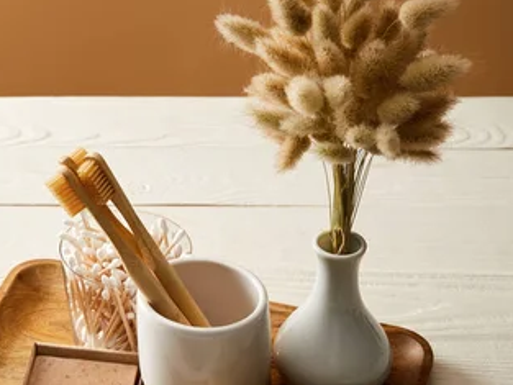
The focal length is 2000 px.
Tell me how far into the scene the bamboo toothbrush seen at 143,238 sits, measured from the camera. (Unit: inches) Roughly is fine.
around 47 in
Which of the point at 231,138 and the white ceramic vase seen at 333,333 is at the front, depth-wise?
the white ceramic vase seen at 333,333
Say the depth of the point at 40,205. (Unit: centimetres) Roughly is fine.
around 150 cm
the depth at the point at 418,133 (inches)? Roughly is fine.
around 45 in
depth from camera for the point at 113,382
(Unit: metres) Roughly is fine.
around 1.24 m
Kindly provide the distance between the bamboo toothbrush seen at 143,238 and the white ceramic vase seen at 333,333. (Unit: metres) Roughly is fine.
around 0.14 m
